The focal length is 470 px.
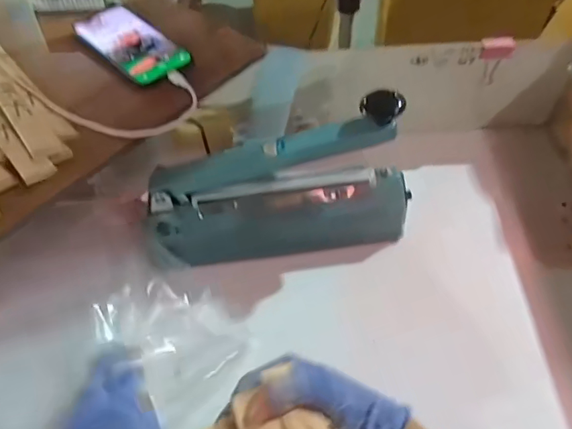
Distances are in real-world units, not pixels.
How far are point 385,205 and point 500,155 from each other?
247 mm

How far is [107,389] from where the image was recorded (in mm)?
396

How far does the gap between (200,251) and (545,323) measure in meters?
0.40

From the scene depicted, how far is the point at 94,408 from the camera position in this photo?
38.6 cm

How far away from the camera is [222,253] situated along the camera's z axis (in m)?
0.53

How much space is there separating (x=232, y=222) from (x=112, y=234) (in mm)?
151

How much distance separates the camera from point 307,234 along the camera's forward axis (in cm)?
55.2

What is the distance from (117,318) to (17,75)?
317 mm

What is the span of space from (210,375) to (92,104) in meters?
0.33

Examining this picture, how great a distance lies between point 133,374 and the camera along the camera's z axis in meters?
0.42

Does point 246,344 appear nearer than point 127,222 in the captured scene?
Yes

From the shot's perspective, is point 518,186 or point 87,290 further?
point 518,186

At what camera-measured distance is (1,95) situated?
537 mm

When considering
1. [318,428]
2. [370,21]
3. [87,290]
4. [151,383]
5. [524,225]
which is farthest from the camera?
[370,21]

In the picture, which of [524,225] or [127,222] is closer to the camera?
[127,222]

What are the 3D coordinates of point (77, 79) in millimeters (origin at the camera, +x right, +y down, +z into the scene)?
(-248, -161, 572)

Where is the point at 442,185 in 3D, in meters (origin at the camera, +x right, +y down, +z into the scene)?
(0.222, -0.041, 0.665)

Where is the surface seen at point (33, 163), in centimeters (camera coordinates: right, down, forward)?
(-24.5, -4.9, 46.7)

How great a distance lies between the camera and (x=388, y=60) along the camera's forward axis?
0.64 meters

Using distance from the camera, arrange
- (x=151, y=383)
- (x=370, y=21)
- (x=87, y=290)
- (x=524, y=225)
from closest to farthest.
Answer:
(x=151, y=383)
(x=87, y=290)
(x=524, y=225)
(x=370, y=21)

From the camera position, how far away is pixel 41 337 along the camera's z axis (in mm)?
508

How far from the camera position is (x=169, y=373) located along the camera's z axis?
49.2 centimetres

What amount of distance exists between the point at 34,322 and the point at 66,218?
0.13 metres
